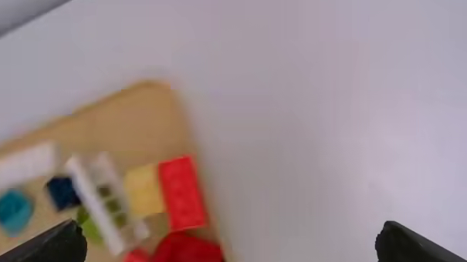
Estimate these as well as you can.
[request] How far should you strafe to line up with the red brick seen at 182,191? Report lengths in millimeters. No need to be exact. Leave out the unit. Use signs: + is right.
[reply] -40
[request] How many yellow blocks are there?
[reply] There is one yellow block.
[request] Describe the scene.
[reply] A tan tray or box holding colorful blocks sits at the left on a plain, pale grey-white surface. The rest of the surface is mostly empty, and dark tips, likely of the gripper, show at the bottom corners.
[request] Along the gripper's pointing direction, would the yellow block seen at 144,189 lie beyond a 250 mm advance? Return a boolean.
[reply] false
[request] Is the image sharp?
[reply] No, it's quite blurry.
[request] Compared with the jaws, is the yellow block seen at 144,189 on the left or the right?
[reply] left
